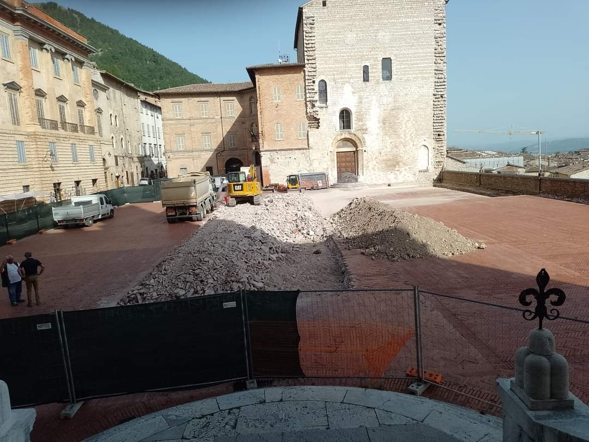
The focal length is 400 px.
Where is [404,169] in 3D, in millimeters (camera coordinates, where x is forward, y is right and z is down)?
(41531, 11279, -5290)

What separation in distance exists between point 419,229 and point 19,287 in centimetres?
1256

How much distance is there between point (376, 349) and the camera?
655cm

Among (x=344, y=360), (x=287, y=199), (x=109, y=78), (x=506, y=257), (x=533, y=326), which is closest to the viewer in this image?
(x=344, y=360)

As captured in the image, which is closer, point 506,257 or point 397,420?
point 397,420

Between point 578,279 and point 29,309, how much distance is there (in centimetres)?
1409

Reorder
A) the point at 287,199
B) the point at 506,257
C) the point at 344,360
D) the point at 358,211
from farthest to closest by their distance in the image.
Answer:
the point at 287,199
the point at 358,211
the point at 506,257
the point at 344,360

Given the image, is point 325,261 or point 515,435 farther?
point 325,261

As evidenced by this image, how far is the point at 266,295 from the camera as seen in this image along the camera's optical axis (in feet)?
19.0

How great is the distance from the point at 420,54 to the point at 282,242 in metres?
31.9

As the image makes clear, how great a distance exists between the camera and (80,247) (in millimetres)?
18312

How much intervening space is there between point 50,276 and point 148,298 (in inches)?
228

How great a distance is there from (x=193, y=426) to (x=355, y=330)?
3.37m

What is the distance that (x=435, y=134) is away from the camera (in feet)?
135

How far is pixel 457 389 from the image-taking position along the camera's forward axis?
5.58 meters

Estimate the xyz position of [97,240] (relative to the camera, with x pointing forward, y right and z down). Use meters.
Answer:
(19.64, -9.54, 0.97)

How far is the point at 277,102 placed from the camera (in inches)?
1626

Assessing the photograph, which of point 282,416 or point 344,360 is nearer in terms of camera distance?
point 282,416

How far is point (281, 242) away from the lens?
16016mm

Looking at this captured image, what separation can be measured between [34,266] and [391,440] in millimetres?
10201

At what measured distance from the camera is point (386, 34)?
39.3 metres

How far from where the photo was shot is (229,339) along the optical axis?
5.81 metres

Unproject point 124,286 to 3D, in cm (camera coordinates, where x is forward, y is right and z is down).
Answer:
(1198, -503, 195)
